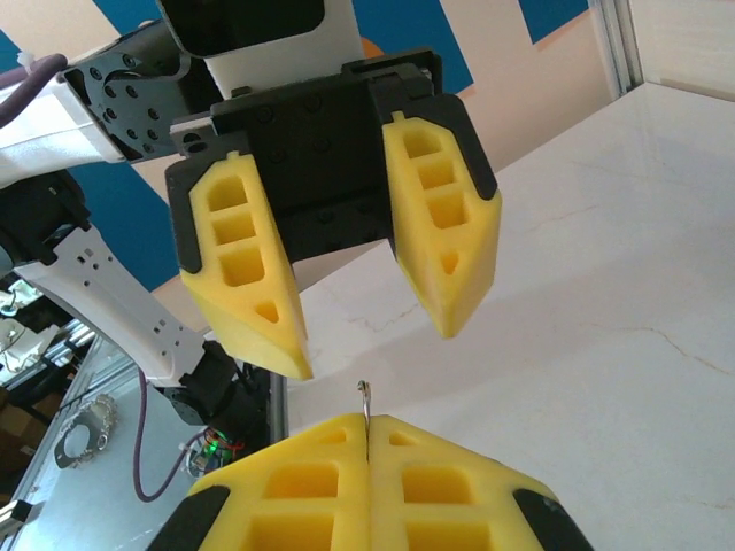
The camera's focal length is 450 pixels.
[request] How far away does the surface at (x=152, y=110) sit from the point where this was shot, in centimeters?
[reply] Estimated at 23.1 centimeters.
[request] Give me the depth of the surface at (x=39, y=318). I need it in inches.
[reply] Around 50.2 inches.
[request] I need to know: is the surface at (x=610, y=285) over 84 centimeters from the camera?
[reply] no
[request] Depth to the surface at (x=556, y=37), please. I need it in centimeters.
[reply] About 72.2 centimeters.
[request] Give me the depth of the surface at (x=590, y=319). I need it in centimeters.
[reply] I'd estimate 46.2 centimeters.
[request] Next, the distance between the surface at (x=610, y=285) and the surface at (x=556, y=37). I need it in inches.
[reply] Roughly 18.4 inches.
